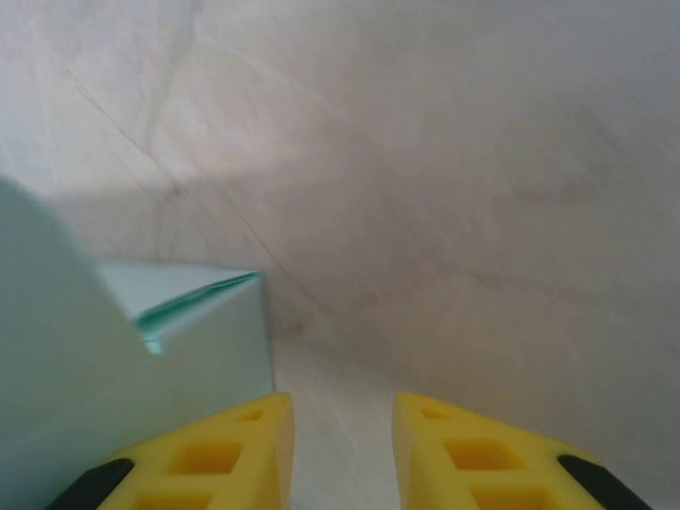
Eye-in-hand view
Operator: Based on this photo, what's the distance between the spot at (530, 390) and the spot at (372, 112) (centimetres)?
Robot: 6.8
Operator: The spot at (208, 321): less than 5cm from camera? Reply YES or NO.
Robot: NO
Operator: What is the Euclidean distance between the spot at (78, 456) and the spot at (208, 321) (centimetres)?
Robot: 3.7
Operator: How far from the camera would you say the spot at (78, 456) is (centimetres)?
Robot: 6.5
